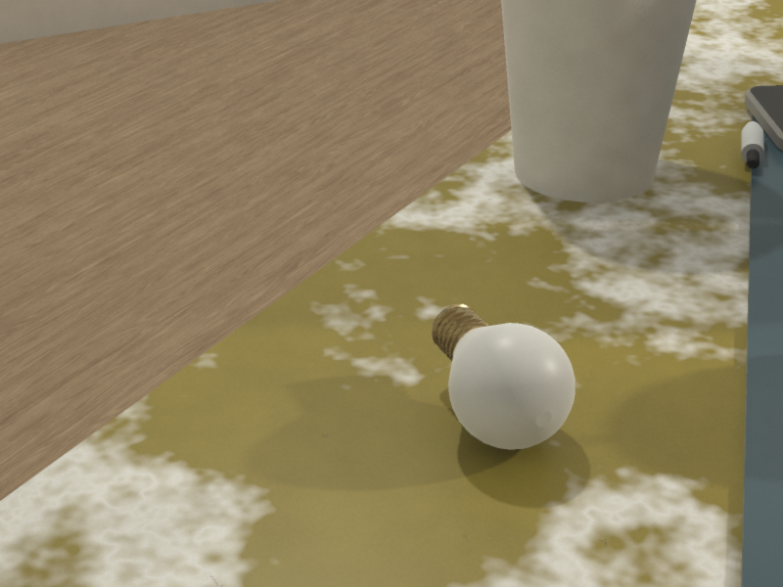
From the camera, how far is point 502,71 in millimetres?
3134

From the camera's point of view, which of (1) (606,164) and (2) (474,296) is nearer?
(2) (474,296)

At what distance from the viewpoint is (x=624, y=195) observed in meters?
0.546

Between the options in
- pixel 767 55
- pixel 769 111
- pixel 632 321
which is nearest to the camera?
pixel 632 321

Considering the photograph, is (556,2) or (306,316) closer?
(306,316)

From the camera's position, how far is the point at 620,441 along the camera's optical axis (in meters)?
0.397

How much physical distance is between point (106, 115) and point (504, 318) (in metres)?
2.560

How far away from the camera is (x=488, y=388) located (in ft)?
1.223

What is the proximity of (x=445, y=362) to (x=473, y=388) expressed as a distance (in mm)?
61

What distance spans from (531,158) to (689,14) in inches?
3.42

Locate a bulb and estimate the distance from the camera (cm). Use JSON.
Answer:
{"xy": [504, 379], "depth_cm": 37.2}

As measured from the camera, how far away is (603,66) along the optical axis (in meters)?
0.507

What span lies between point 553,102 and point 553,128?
12 millimetres

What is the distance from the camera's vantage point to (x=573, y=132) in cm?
52.7

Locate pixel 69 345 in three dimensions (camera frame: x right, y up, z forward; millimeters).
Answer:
(-513, -84, 2051)

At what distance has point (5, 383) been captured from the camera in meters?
1.959

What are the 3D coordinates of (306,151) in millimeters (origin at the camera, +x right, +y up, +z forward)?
(-179, 301, 2720)

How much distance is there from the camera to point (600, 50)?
0.503 meters
